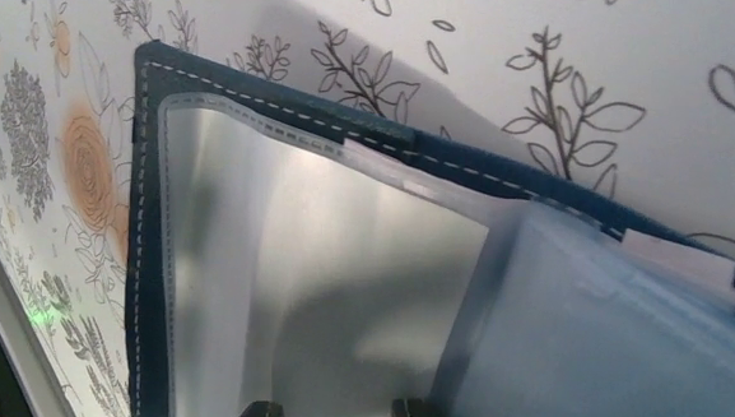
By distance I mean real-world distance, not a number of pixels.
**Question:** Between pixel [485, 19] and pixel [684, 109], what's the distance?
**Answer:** 2.8 centimetres

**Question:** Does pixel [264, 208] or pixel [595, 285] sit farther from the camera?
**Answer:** pixel [264, 208]

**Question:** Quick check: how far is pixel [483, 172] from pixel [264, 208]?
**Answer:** 3.9 centimetres

